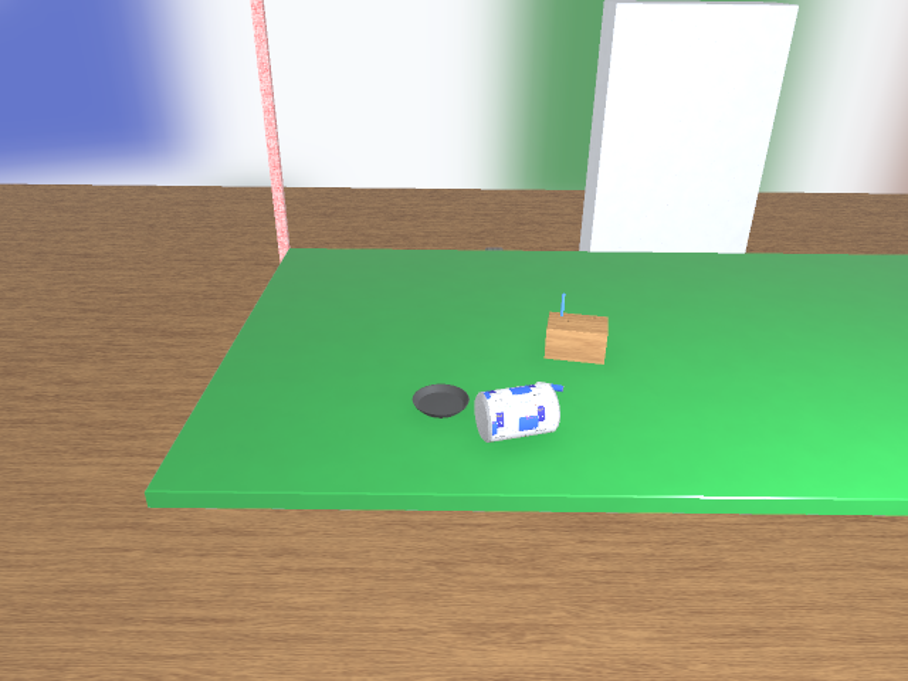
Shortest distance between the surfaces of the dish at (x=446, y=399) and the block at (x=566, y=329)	8 inches
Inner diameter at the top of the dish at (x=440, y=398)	3 inches
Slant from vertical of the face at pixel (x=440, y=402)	90 deg
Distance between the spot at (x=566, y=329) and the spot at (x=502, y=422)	12 inches
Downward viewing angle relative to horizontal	28 deg
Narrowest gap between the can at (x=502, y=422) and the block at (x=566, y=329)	7 inches
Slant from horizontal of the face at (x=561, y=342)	90 deg
